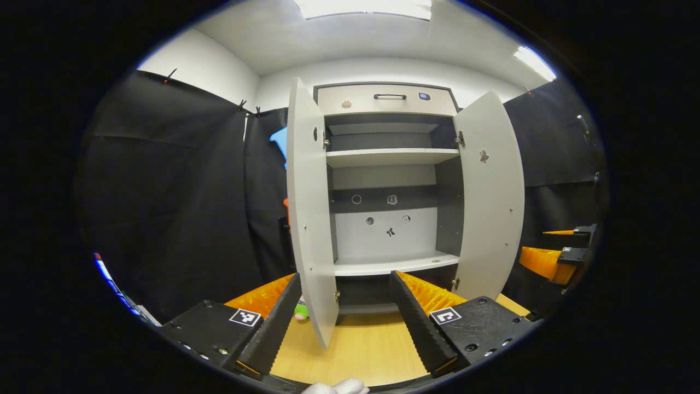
Depth check: is pixel (337, 180) in front of the drawer from the camera's point of view? Answer in JSON.
=> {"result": false}
Checking: how far is the shoe cabinet seen at (390, 180) from pixel (431, 187) in m? No need to be exact. Answer in JSON.
=> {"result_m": 0.18}
